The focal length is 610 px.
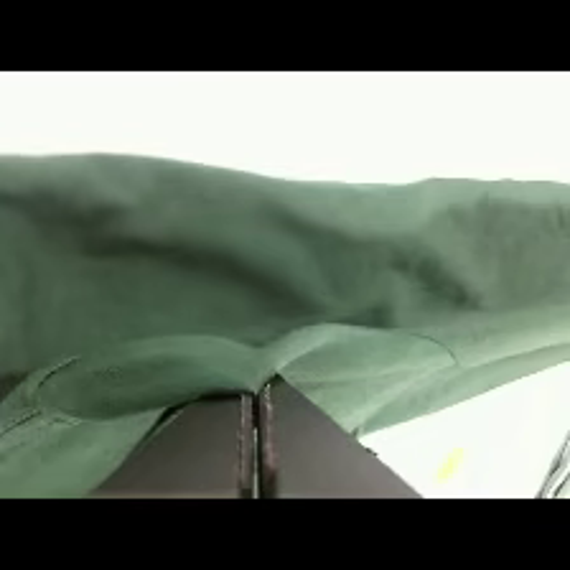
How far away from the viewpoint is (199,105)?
0.21 m

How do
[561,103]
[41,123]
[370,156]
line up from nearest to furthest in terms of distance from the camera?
1. [41,123]
2. [370,156]
3. [561,103]

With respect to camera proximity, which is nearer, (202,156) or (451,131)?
(202,156)

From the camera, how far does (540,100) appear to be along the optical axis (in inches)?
13.83

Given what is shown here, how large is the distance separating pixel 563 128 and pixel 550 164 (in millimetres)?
23

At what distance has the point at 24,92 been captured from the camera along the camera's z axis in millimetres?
169

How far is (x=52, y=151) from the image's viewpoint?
180mm

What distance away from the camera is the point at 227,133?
221mm

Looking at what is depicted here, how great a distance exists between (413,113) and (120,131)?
149mm

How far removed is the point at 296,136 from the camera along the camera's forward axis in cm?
24.3

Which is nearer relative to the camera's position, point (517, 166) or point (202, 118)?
point (202, 118)

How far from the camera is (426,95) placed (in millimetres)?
284

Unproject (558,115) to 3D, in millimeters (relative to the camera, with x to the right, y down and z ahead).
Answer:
(179, -109, 373)

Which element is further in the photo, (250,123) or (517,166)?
(517,166)

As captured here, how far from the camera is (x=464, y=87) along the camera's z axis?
0.30 metres

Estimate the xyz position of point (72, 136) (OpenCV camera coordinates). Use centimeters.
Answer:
(-5.8, -4.8, 18.2)

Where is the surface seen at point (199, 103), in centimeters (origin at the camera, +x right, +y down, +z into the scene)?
(-2.2, -6.5, 20.7)

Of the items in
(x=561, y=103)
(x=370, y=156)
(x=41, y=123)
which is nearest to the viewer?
(x=41, y=123)

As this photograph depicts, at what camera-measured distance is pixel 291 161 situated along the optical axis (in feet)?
0.81

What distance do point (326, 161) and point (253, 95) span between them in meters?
0.05

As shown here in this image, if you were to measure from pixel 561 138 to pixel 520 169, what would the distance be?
1.73 inches

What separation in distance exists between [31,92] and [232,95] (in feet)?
0.23
